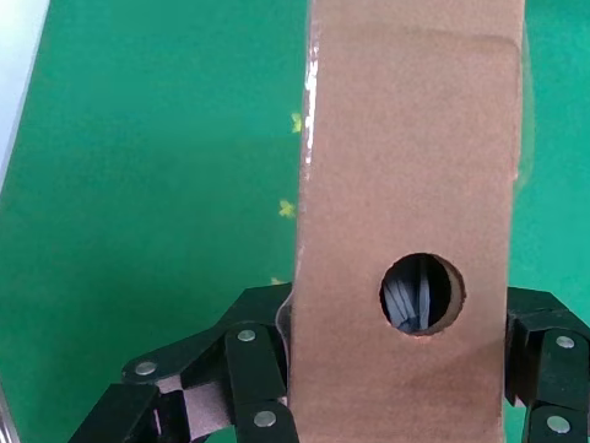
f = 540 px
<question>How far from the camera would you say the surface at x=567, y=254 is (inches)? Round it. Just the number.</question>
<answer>15</answer>
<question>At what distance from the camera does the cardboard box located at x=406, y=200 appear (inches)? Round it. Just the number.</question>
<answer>5</answer>
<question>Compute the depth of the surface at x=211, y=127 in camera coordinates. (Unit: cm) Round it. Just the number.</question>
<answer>39</answer>
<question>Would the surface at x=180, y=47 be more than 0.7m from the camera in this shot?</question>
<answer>No.</answer>
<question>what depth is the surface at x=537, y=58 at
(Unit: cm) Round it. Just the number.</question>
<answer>38</answer>
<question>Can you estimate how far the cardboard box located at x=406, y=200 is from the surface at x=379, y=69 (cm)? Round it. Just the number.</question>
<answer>3</answer>
